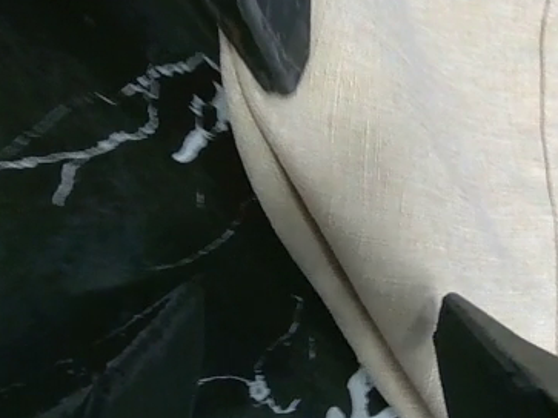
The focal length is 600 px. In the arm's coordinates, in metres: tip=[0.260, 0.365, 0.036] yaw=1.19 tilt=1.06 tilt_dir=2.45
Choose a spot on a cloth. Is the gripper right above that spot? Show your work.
Cloth: at (532, 126)
Where the gripper would land: (275, 307)
Offset right in the picture ≈ 0.095 m
Offset up in the picture ≈ 0.062 m
Picture right, in the arm's axes = (cos(yaw), sin(yaw)) = (cos(1.19), sin(1.19)) = (0.372, 0.928)
Picture up, in the arm's axes = (-sin(yaw), cos(yaw)) = (-0.928, 0.372)
Move = offset right × picture right + offset up × picture up = 0.095 × (0.372, 0.928) + 0.062 × (-0.928, 0.372) = (-0.022, 0.111) m
Target = tip + move = (0.260, 0.365) + (-0.022, 0.111) = (0.238, 0.476) m
Distance to move = √((-0.022)² + 0.111²) = 0.113 m
Lined up (within 0.02 m)? 0.113 ≥ 0.02, so no
